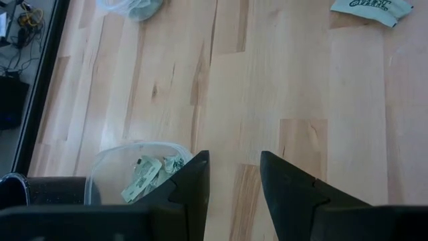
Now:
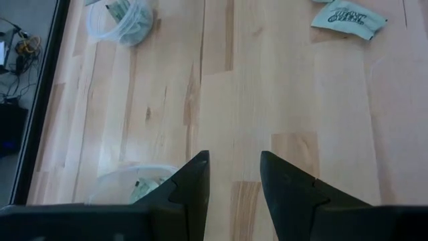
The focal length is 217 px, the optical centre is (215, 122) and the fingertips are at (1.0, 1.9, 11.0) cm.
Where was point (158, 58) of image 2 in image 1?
[168, 35]
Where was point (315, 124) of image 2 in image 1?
[327, 111]
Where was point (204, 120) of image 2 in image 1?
[212, 101]
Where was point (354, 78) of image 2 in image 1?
[372, 67]
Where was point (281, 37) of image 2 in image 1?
[298, 19]
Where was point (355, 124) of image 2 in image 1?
[368, 114]
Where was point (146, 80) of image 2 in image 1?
[154, 57]
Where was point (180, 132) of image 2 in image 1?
[186, 111]
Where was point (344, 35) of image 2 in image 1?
[366, 21]
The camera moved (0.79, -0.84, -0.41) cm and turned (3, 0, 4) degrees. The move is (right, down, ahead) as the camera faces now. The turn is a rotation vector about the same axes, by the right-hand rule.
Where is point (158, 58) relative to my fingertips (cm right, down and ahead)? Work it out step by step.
Same point in image 1: (168, 35)
Lens distortion: small
Without the rotation = (168, 35) rotated by (-3, 0, -4) degrees = (163, 51)
Shift in y = 51 − 58 = -7 px, too small to triangulate
Depth by eye ≈ 31.8 cm
Right of the camera = (x − centre x) × depth ÷ focal length = (158 − 215) × 31.8 ÷ 217 = -8.4 cm
Down from the camera = (y − centre y) × depth ÷ focal length = (58 − 122) × 31.8 ÷ 217 = -9.4 cm
Offset = (right, down, depth) − fingertips = (-8.4, -9.4, 31.8) − (1.0, 1.9, 11.0) = (-9.4, -11.3, 20.8) cm
Would closing now pinch that exact spot? no
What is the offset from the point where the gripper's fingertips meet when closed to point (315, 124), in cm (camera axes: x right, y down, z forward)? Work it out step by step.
Same point in image 1: (327, 111)
Lens distortion: small
Without the rotation = (327, 111) rotated by (-3, 0, -4) degrees = (326, 115)
Shift in x = 326 − 315 = 11 px
Pixels from centre = 326 − 215 = 111 px
Depth = (focal length × move right − pixels from centre × move ahead) ÷ shift = (217 × 0.79 − 111 × (-0.41)) ÷ 11 = (171.43 − (-45.51)) ÷ 11 = 216.94 ÷ 11 = 19.7 cm
Right of the camera = (x − centre x) × depth ÷ focal length = (315 − 215) × 19.7 ÷ 217 = 9.1 cm
Down from the camera = (y − centre y) × depth ÷ focal length = (124 − 122) × 19.7 ÷ 217 = 0.2 cm
Offset = (right, down, depth) − fingertips = (9.1, 0.2, 19.7) − (1.0, 1.9, 11.0) = (8.1, -1.7, 8.7) cm
Would closing now pinch that exact spot? no
